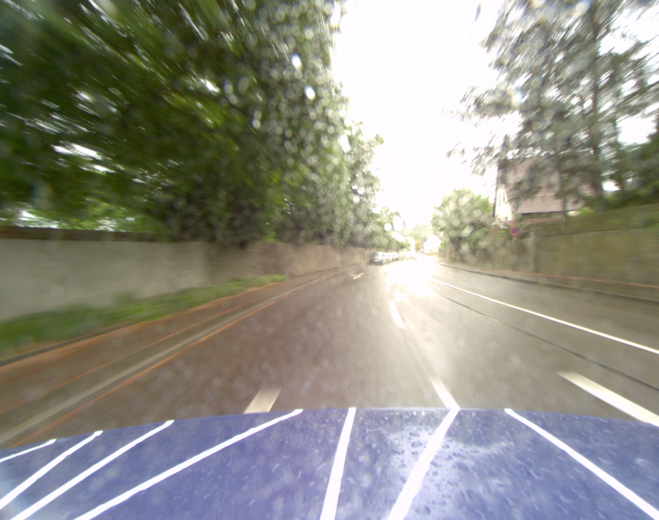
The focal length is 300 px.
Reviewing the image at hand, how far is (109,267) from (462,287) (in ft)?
41.4

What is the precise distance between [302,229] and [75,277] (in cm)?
1424

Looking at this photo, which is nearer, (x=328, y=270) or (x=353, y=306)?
(x=353, y=306)

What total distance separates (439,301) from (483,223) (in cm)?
2055

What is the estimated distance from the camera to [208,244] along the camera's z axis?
43.6 ft

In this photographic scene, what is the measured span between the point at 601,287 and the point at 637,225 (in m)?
2.78

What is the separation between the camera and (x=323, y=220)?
91.6 ft

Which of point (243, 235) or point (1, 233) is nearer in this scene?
point (1, 233)

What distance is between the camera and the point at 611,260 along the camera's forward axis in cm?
1112

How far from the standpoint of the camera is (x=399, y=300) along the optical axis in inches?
398

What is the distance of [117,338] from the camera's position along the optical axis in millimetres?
6607

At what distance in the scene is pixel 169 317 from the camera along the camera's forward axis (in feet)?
27.1

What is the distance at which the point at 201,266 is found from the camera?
12.5 meters

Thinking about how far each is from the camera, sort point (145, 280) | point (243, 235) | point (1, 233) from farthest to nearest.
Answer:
point (243, 235) → point (145, 280) → point (1, 233)

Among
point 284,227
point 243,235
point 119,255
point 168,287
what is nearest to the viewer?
point 119,255

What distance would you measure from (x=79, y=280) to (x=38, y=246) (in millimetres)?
1185

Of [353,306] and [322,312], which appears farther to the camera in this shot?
[353,306]

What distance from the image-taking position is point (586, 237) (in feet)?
40.7

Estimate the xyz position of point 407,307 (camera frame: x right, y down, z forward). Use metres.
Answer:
(2.30, 1.38, 8.78)

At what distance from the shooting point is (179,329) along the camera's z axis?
23.2 ft

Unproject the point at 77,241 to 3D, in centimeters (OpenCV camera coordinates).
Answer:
(-637, -48, 831)

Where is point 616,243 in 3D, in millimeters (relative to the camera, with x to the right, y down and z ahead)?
(11075, -623, 10843)

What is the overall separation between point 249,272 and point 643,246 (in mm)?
16328
